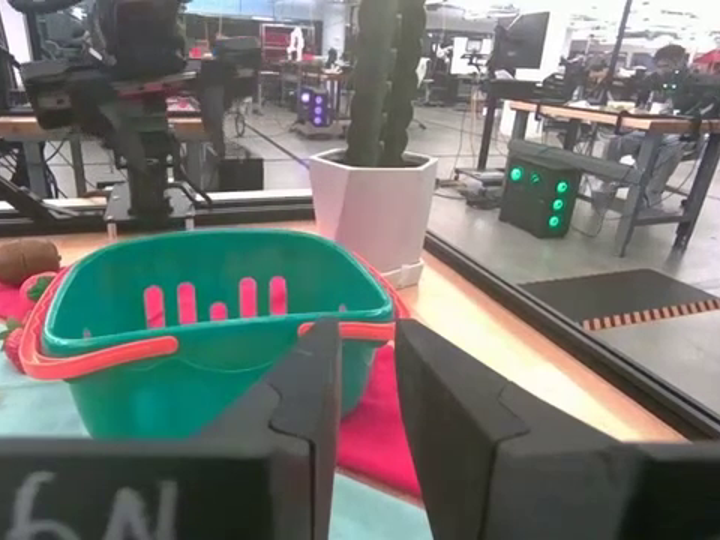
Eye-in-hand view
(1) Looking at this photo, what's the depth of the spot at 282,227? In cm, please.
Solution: I'd estimate 75.6 centimeters.
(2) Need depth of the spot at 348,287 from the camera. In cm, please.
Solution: 38.6 centimeters.
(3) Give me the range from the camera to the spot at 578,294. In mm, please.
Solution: It's roughly 2420 millimeters from the lens.
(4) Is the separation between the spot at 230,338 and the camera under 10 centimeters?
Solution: no
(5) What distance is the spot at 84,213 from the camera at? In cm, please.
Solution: Close to 65.7 centimeters.
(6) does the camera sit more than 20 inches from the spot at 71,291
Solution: no
